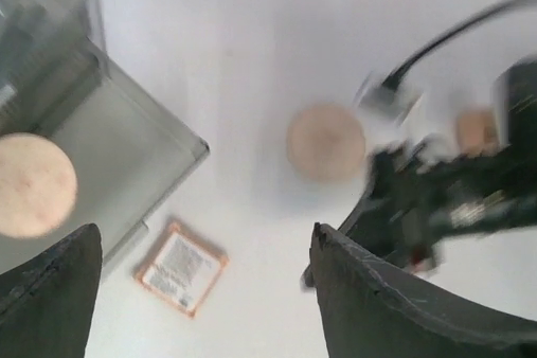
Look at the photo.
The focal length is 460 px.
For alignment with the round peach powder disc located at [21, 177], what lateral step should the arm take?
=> 6.2 in left.
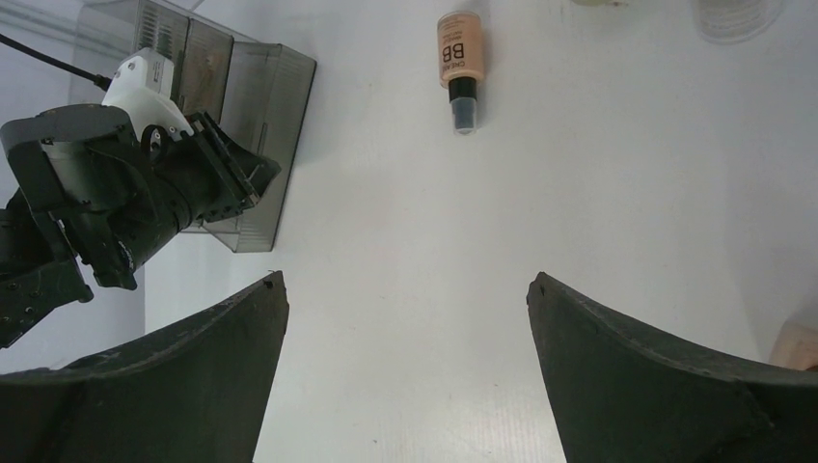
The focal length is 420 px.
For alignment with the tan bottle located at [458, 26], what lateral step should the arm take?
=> 1.5 in right.
